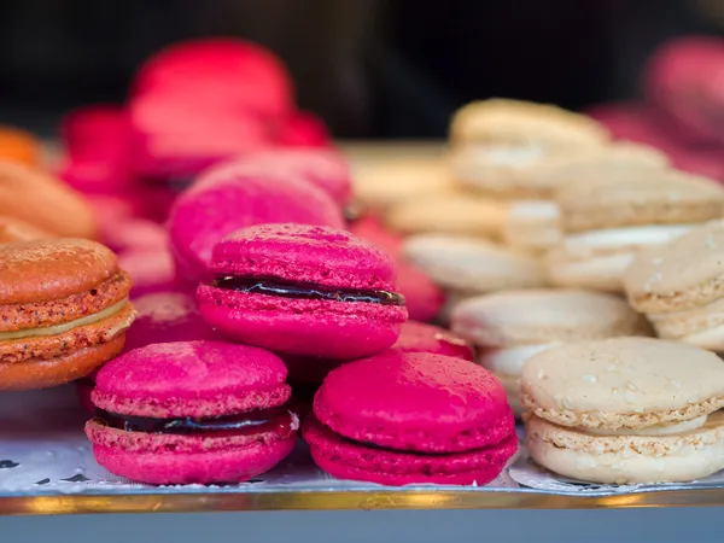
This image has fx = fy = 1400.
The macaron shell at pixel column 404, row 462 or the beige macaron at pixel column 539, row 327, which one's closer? the macaron shell
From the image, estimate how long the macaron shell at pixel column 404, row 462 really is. 0.041 m
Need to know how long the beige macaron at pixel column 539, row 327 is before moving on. 0.051 m
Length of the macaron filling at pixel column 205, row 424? 0.043 m
